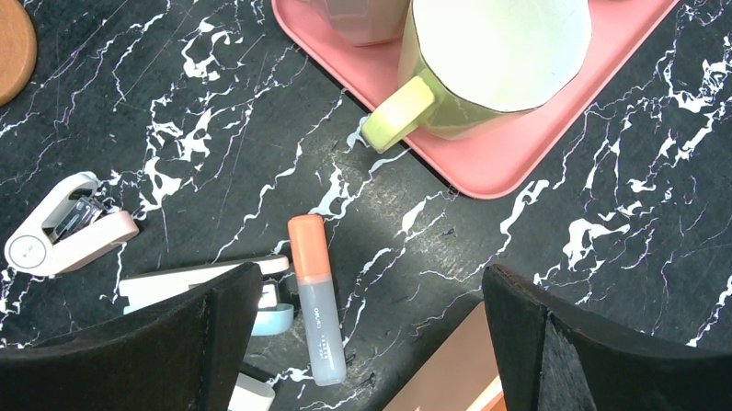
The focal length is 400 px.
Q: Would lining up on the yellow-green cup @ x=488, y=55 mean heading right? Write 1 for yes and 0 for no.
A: 1
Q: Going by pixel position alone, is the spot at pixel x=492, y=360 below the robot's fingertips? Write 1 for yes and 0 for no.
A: 1.
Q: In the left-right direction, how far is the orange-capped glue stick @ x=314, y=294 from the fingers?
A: Left: 4.2 cm.
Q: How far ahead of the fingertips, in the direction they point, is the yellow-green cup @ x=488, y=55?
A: 8.6 cm.
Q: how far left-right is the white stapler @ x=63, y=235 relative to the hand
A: Left: 19.7 cm.
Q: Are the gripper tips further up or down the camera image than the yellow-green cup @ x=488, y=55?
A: Down.
